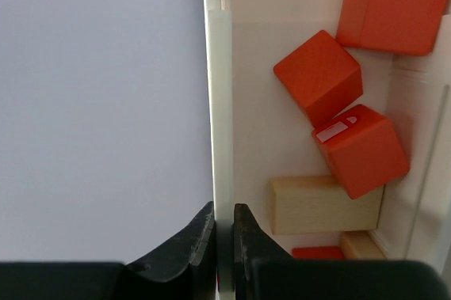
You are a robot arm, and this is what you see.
**To reach one of the red blocks, which way would the tray @ (219, 98) need to slide across the image, right or left?**
right

**Would one of the red blocks be too wide for fingers opened to 0.02 m?**
Yep.

**compared to the tray @ (219, 98), is the red blocks closer to or farther from the camera?**
farther

